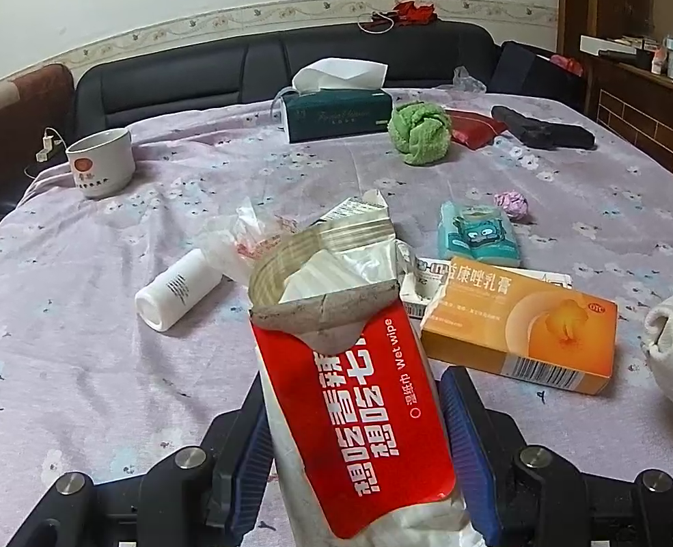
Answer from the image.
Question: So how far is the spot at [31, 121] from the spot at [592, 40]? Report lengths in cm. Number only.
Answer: 214.6

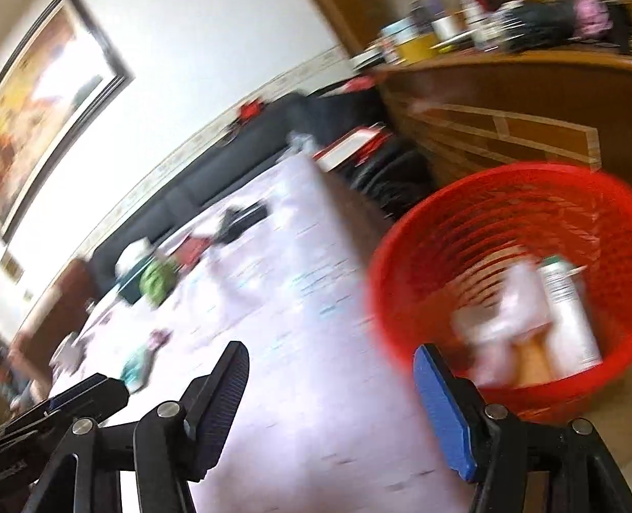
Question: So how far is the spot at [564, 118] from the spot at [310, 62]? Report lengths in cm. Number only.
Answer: 157.0

